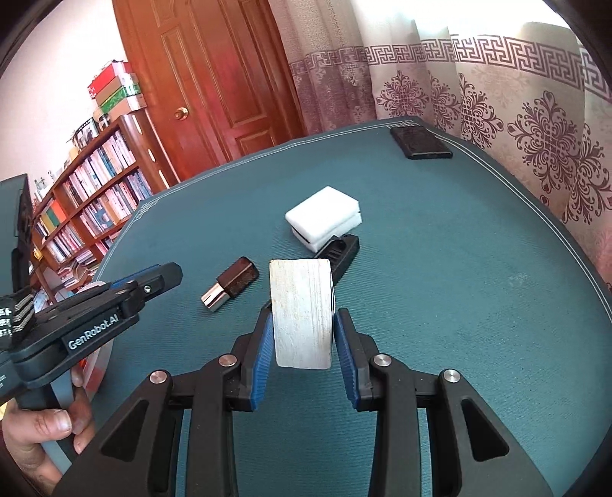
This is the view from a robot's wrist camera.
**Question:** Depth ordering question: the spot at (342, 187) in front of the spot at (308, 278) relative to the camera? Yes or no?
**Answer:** no

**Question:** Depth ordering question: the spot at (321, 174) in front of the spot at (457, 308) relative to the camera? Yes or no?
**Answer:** no

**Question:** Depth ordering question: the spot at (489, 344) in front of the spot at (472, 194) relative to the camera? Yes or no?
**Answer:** yes

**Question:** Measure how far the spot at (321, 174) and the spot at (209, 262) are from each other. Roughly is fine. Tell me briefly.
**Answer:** The 3D distance between the spot at (321, 174) and the spot at (209, 262) comes to 8 inches.

